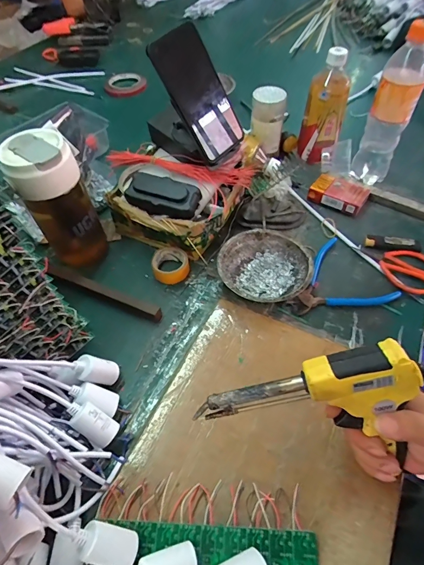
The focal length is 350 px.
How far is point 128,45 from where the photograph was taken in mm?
1063

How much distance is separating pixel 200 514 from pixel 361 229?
455 millimetres

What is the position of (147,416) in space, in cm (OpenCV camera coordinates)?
(-7.4, 15.3, 39.8)

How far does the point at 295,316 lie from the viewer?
0.471m

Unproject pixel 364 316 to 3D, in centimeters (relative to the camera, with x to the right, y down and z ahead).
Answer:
(20.5, 4.6, 46.8)

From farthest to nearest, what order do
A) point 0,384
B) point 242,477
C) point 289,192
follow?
point 289,192
point 242,477
point 0,384

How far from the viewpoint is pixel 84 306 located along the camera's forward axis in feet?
1.602

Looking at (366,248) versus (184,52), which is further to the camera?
(366,248)

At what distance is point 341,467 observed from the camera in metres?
0.359

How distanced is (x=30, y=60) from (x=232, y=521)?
1.262m

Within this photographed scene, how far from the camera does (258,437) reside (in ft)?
1.240

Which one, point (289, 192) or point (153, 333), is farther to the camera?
point (289, 192)

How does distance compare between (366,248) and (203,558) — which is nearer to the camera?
(203,558)

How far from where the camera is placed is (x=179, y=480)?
1.171 feet

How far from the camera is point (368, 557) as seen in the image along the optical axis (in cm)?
31.4

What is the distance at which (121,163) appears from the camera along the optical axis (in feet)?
1.880

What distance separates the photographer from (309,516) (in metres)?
0.336

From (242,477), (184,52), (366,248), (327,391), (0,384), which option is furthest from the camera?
(366,248)

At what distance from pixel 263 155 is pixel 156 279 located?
31.7 cm

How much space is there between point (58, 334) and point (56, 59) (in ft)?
3.176

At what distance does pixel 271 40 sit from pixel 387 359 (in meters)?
1.153

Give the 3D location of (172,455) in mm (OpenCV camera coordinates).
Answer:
(-42, 184, 369)

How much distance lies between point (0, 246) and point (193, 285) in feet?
0.849
